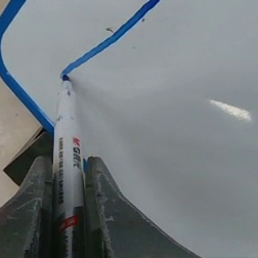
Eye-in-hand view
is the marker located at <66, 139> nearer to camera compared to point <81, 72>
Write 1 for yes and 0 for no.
1

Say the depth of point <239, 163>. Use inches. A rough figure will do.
7 inches.

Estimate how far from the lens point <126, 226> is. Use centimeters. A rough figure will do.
9 centimeters.

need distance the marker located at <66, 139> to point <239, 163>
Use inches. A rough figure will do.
3 inches.

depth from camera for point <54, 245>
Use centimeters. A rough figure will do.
8 centimeters.

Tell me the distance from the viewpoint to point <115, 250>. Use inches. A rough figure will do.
3 inches.

